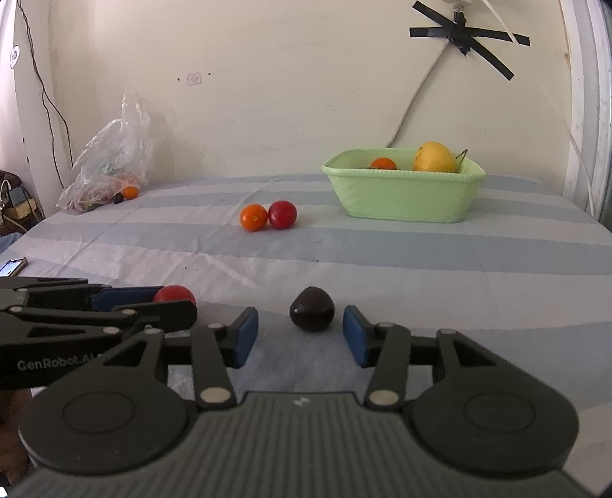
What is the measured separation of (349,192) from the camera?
0.276 metres

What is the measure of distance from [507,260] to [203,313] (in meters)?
0.241

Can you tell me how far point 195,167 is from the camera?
0.573 metres

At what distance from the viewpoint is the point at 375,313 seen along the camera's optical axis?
0.553 feet

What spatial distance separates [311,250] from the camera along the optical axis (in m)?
0.245

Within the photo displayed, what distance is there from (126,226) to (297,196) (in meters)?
0.252

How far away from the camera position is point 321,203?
34.0 centimetres

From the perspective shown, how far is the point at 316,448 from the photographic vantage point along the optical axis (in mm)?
43

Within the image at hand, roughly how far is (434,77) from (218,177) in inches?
17.72

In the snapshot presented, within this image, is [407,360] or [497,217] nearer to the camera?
[407,360]

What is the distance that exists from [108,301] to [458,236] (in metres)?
0.282

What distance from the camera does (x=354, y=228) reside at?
10.71 inches

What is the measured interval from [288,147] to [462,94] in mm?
332

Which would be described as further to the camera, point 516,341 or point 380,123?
point 380,123

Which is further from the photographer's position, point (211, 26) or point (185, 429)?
point (211, 26)

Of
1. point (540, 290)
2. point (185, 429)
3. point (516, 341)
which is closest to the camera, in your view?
point (185, 429)

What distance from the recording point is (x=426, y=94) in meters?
0.392

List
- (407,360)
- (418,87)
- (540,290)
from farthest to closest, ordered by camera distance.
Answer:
(418,87), (540,290), (407,360)

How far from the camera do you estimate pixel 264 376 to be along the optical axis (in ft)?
0.456

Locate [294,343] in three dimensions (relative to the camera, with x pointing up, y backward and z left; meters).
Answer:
(-0.054, -0.157, 0.003)

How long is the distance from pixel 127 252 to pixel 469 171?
16.07 inches

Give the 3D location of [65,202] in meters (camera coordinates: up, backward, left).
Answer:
(0.107, -0.489, 0.548)

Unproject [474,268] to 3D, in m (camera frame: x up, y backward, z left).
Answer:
(-0.016, -0.190, -0.135)
